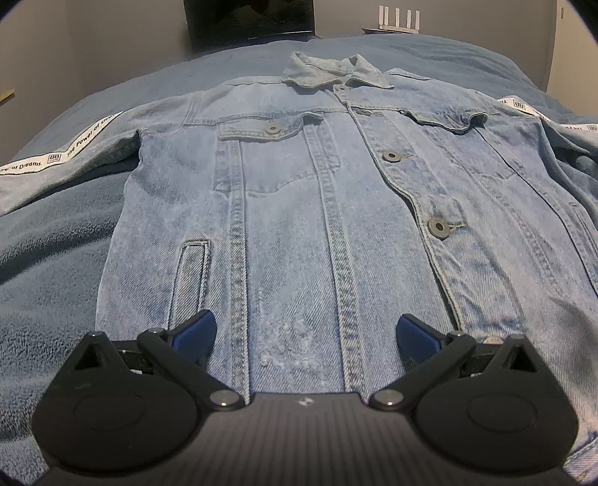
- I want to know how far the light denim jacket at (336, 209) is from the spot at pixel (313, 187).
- ~32 mm
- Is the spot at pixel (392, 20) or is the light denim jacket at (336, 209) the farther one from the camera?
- the spot at pixel (392, 20)
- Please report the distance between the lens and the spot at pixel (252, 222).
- ~191 mm
